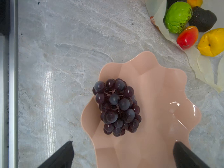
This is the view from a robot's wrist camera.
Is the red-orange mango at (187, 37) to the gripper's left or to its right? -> Right
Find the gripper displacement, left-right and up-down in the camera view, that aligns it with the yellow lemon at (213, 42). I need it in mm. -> 257 mm to the right and 58 mm up
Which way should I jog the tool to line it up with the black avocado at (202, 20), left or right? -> Right
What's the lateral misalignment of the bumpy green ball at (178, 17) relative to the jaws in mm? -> 139 mm to the right
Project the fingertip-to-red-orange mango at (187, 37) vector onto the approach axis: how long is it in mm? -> 268 mm
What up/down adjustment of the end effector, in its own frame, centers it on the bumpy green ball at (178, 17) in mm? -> 116 mm up
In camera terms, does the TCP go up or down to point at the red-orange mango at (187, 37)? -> Up
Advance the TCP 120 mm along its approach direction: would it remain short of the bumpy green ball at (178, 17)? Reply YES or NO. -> YES
